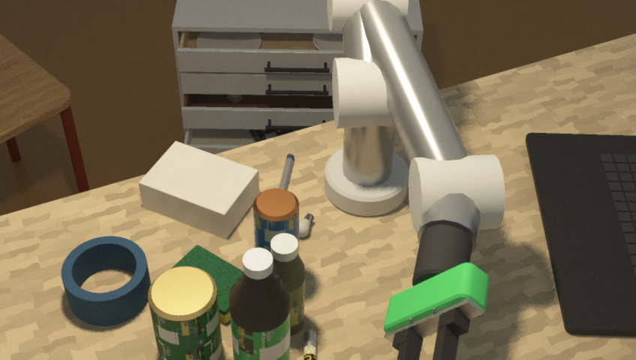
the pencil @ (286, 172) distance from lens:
124.3 cm
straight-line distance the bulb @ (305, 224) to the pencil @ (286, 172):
11.0 cm
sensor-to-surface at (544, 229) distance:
118.0 cm
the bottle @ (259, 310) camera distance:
90.4 cm
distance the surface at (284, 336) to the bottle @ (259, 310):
6.1 cm
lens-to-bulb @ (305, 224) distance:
116.1 cm
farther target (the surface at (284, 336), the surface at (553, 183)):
the surface at (553, 183)
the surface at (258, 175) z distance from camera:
119.8 cm
